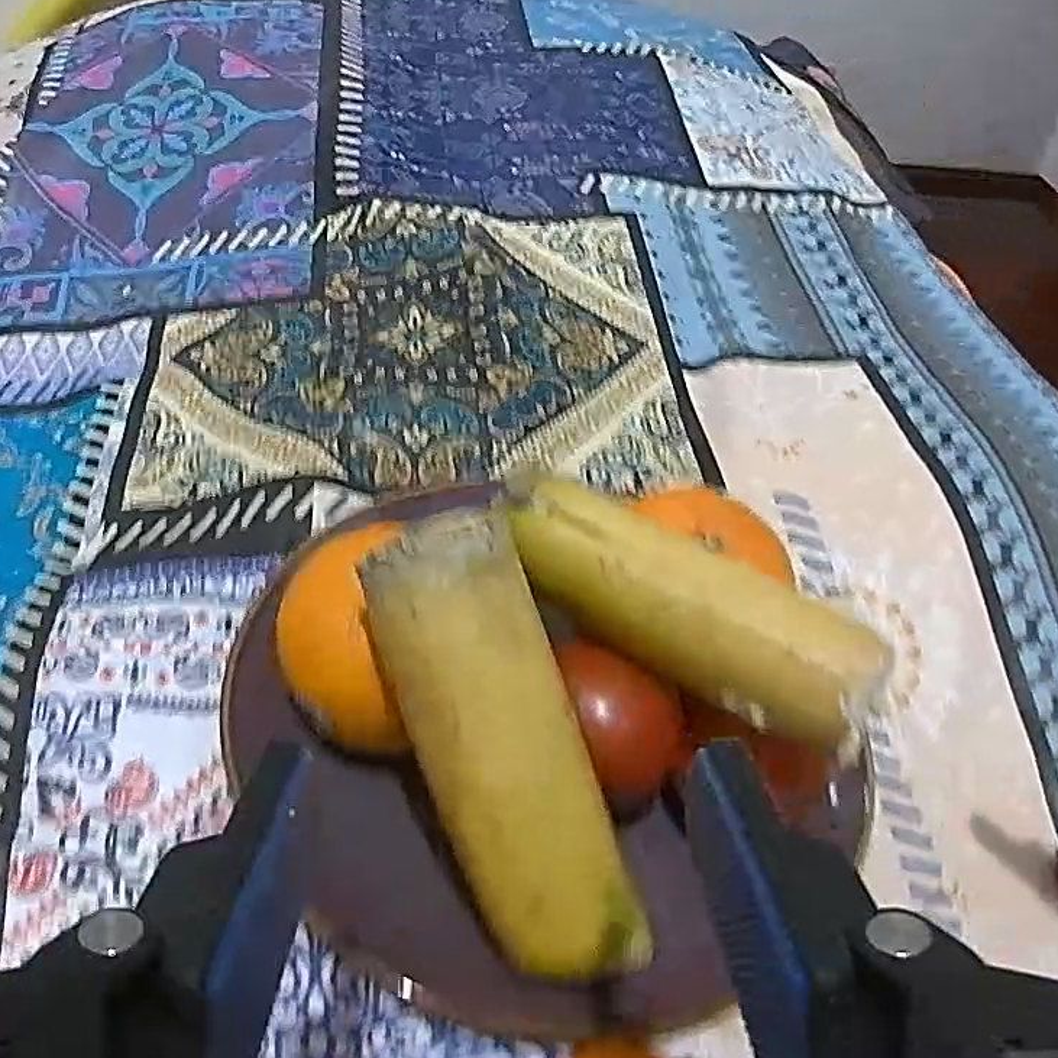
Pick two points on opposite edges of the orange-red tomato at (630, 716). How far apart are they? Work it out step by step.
Actual size ≈ 4.0 cm
Edge pixels: (607, 649), (656, 792)
Size in pixels = √((656 - 607)² + (792 - 649)²) = 151 px
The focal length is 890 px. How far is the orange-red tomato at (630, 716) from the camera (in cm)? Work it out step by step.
Distance from the camera = focal length × actual size / size in pixels = 890 × 4.0 / 151 = 23.6 cm
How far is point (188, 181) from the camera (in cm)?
42.3
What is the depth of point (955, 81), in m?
1.612
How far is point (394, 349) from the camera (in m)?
0.364
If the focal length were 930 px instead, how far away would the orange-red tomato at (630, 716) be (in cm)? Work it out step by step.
Distance from the camera = focal length × actual size / size in pixels = 930 × 4.0 / 151 = 24.6 cm
